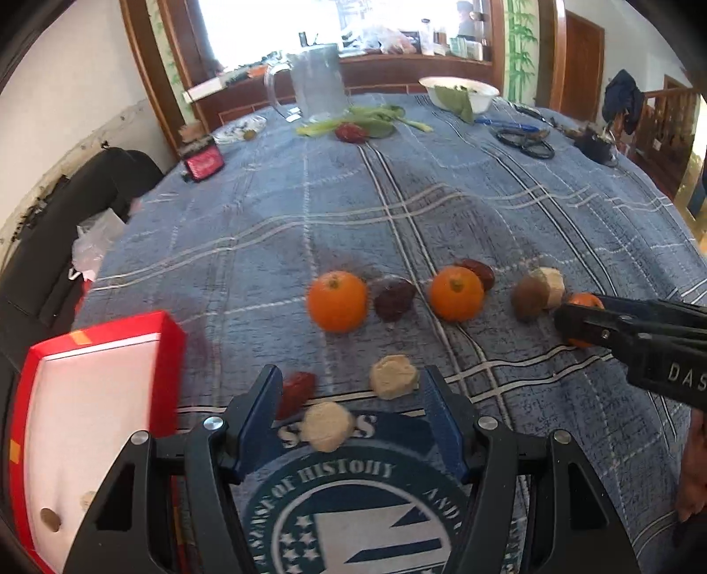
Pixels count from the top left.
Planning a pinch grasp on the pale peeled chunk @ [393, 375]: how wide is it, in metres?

0.023 metres

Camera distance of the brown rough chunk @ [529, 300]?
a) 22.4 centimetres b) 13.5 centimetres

b)

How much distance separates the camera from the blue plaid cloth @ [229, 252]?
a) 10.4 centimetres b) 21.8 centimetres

b)

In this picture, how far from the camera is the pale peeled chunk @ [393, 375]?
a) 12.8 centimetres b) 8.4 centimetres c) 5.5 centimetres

a)

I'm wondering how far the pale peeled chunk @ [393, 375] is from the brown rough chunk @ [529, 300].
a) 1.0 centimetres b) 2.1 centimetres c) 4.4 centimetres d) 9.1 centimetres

d)

